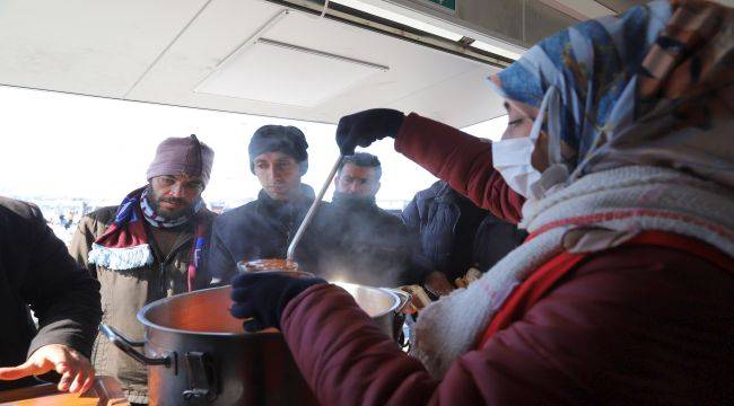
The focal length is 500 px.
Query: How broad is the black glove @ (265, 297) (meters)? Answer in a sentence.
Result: Side to side, the width of the black glove @ (265, 297) is about 0.11m.
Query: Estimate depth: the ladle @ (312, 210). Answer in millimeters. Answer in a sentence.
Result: The z-distance from the camera to the ladle @ (312, 210) is 1178mm.
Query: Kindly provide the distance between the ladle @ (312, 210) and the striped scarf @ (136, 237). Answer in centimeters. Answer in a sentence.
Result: Measured in 3D, the distance from the ladle @ (312, 210) to the striped scarf @ (136, 237) is 112cm.
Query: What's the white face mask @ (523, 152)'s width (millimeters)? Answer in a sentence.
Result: For the white face mask @ (523, 152), the width is 201mm.
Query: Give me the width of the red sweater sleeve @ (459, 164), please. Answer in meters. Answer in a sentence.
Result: The physical width of the red sweater sleeve @ (459, 164) comes out to 0.14m.
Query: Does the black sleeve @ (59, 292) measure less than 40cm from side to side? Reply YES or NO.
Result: YES
